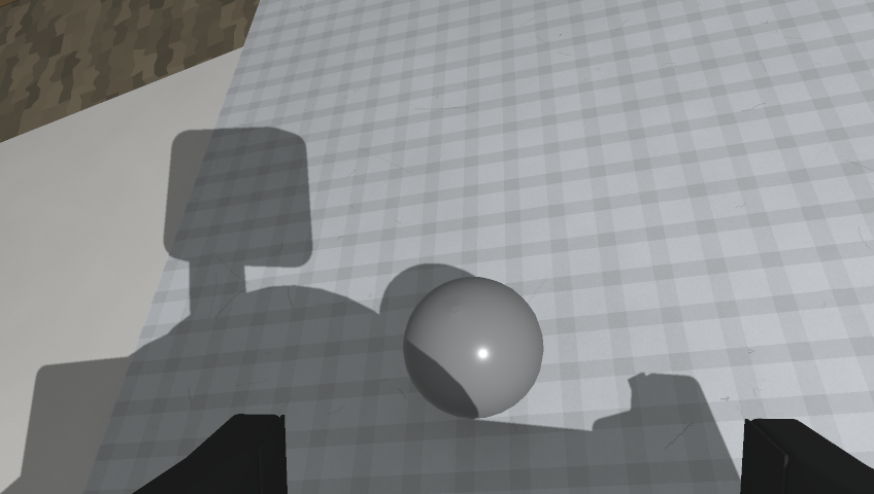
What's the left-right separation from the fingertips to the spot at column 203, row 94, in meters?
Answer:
From here, 0.124m left.
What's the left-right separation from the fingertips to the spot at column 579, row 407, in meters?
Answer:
From here, 0.019m right.
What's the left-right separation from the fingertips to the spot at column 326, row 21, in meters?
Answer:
From here, 0.071m left.
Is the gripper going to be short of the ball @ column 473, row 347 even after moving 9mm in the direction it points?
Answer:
yes
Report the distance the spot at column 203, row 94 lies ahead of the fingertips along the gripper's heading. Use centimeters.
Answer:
That'd be 18.1cm.
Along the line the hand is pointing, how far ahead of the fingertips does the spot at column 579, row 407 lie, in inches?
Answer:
Roughly 1.4in ahead of the tips.
